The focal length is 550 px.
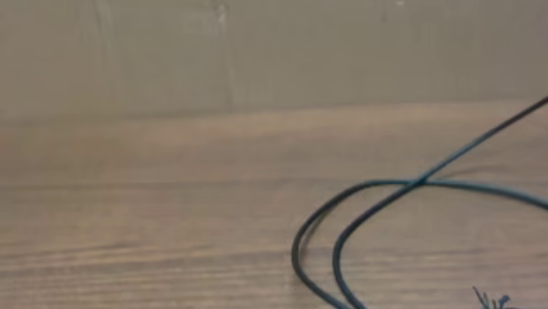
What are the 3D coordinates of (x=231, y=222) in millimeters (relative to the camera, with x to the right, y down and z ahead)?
(-35, 54, 444)

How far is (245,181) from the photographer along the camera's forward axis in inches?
19.63

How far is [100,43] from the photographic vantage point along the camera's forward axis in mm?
630

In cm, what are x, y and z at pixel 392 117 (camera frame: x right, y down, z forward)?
(12.0, -3.9, 57.8)

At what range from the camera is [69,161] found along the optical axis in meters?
0.576

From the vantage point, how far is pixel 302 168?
50.6cm

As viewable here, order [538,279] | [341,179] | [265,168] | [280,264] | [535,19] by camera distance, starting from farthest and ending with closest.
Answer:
[535,19], [265,168], [341,179], [280,264], [538,279]

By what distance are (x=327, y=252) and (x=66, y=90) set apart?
42.8cm

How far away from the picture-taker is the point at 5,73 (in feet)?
2.188

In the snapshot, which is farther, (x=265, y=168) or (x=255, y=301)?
(x=265, y=168)

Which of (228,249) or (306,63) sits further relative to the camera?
(306,63)

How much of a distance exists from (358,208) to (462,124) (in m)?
0.174

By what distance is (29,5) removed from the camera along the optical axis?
0.621 m

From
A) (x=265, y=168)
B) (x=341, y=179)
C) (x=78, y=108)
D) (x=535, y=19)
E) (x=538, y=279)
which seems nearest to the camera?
(x=538, y=279)

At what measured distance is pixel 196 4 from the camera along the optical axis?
1.948 ft

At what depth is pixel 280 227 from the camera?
1.412 feet

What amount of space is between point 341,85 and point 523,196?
0.241 m

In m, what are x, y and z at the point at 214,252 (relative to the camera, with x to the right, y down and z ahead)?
(-0.045, 0.073, 0.411)

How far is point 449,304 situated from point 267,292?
0.113m

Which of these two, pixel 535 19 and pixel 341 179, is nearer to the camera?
pixel 341 179

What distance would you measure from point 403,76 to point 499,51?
9.6 cm

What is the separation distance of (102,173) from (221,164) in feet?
0.408

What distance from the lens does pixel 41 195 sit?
518mm
